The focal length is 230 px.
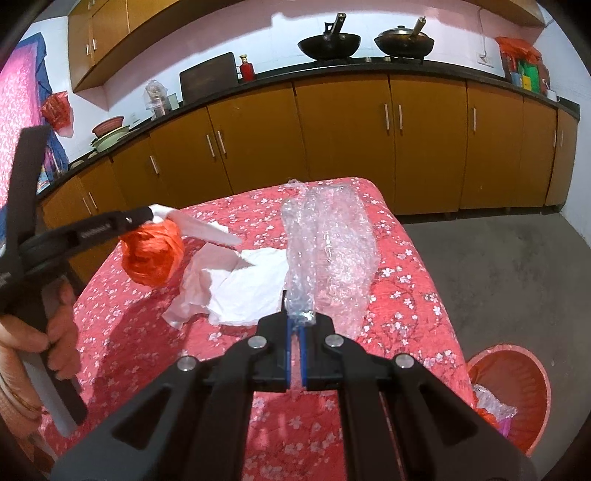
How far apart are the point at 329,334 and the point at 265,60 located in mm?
1531

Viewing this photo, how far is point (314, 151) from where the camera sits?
2.914ft

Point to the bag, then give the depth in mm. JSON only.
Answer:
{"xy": [153, 255], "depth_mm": 165}

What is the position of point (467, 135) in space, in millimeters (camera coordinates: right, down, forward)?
(774, -470, 709)

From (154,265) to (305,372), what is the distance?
0.159 meters

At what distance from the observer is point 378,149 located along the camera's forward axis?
33.16 inches

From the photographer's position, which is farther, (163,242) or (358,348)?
(163,242)

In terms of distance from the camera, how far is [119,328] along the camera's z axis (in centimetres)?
20.7

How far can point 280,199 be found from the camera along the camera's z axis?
0.382 metres

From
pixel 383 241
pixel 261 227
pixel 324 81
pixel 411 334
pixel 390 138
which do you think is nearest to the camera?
pixel 411 334

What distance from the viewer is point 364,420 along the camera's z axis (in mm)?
43

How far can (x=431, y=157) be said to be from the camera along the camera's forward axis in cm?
81.4

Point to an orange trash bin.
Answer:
(517, 392)

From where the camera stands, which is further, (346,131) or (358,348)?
(346,131)

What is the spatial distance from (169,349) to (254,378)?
16.9 cm

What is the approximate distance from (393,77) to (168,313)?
984mm

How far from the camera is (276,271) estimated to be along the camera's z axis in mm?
238

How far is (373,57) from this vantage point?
95.5 centimetres

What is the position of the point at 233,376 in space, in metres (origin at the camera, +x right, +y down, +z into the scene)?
(-0.019, 0.043, 0.061)
